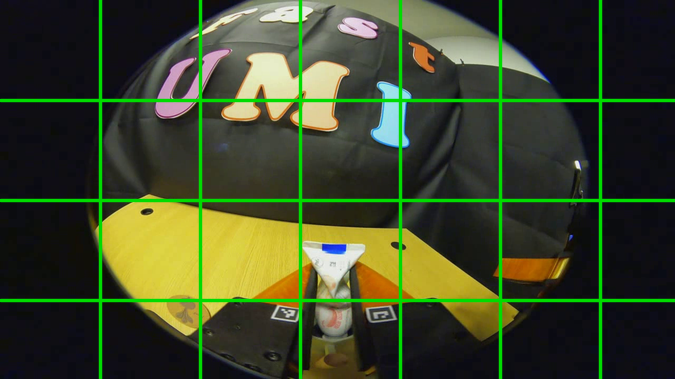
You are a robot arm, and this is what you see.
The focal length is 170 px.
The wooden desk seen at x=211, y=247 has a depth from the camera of 277 millimetres.
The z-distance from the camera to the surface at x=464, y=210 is 517 millimetres.
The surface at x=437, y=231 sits 644 millimetres from the camera.
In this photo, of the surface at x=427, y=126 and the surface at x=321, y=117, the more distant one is the surface at x=427, y=126.
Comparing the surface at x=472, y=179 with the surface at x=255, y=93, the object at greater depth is the surface at x=472, y=179.
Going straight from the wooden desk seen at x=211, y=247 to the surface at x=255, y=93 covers 466 millimetres.
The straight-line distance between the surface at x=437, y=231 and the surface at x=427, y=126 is 505 millimetres.
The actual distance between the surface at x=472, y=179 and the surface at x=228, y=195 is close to 842 millimetres.
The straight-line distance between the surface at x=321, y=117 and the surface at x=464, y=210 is 631 millimetres.
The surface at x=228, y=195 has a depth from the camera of 428 millimetres.
